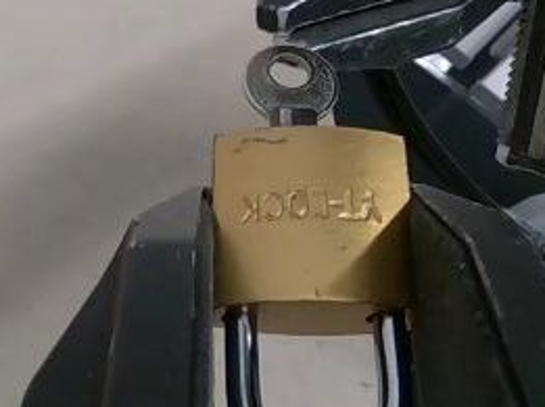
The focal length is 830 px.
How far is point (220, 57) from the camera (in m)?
0.43
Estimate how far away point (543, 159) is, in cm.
18.5
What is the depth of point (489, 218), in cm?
8.9
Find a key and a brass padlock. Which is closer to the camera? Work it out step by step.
Key: pixel (287, 80), depth ≈ 11.8 cm
Brass padlock: pixel (310, 241), depth ≈ 9.6 cm
Comparison: 9.6 < 11.8
Answer: brass padlock
